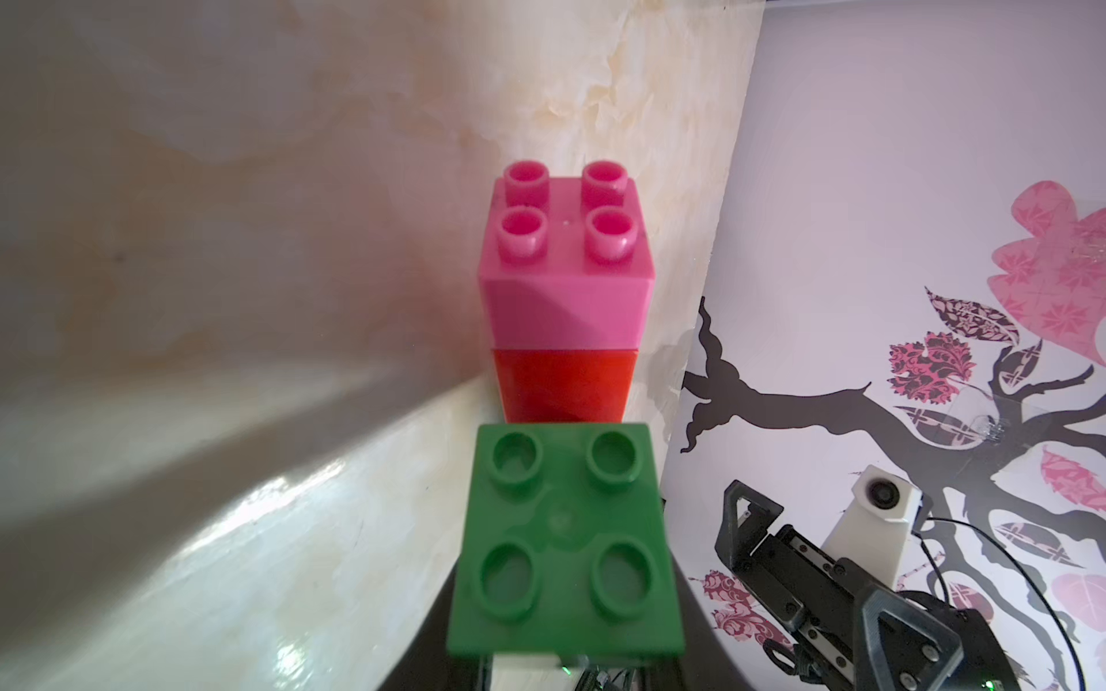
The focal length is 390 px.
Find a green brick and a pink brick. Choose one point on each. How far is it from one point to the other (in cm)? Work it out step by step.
Green brick: at (566, 586), depth ≈ 5.6 cm
Pink brick: at (566, 262), depth ≈ 7.0 cm
Offset in the image plane ≈ 4.6 cm
Depth offset = 7.0 - 5.6 = 1.4 cm
Distance = √(offset in the image plane² + depth offset²) = √(4.6² + 1.4²) = 4.8 cm
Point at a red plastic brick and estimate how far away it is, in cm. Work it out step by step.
Location: (555, 384)
Edge pixels: (499, 386), (629, 386)
Apparent size = 629 - 499 = 130 px
True size ≈ 3.0 cm
Depth = focal length × true size / apparent size = 390 × 3.0 / 130 = 9.0 cm
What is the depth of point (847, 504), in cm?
55.6
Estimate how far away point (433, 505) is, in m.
0.13
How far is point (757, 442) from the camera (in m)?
0.60
